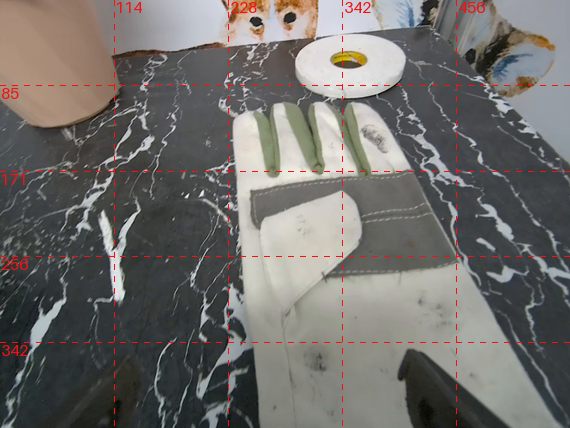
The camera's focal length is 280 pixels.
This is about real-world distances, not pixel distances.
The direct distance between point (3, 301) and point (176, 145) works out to 6 inches.
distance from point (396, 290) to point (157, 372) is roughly 6 inches
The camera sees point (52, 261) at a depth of 7 inches.
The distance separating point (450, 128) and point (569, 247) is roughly 5 inches.
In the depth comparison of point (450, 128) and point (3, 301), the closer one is point (3, 301).
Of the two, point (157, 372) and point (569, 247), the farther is point (569, 247).
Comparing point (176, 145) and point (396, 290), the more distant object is point (176, 145).
